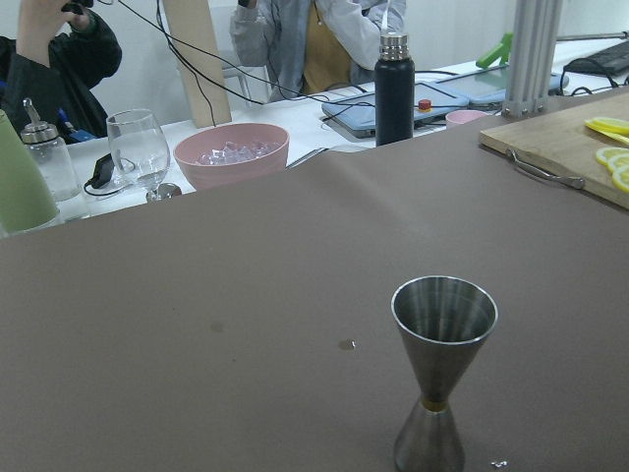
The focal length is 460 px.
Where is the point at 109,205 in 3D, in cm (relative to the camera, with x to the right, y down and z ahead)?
(-37.0, -6.1, 82.3)

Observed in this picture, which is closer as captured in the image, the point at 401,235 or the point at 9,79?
the point at 401,235

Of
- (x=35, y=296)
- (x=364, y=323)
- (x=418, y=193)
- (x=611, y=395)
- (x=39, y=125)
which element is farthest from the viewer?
(x=39, y=125)

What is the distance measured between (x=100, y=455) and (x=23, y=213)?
42.1cm

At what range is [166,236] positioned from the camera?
517mm

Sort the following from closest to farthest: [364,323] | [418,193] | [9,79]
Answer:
[364,323], [418,193], [9,79]

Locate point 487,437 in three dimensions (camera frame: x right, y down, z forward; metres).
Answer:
(0.106, 0.122, 0.280)

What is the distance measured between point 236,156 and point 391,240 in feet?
1.346

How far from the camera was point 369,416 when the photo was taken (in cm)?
30.0

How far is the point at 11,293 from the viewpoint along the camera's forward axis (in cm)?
45.1

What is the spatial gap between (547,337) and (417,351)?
186 mm

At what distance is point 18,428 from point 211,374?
0.442 feet

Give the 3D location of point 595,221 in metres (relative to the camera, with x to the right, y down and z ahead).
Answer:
(0.288, -0.017, 0.468)

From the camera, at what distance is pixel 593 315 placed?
35.8 centimetres

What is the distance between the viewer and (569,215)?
0.482m

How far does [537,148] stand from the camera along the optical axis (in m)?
0.587

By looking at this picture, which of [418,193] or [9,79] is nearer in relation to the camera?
[418,193]

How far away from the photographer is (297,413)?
30.6cm

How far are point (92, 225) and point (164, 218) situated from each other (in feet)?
0.289

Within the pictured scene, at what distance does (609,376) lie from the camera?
31.0cm

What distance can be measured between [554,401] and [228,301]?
26.5 centimetres

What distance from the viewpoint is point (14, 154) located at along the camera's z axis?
56.8 centimetres

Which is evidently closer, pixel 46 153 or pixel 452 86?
pixel 46 153
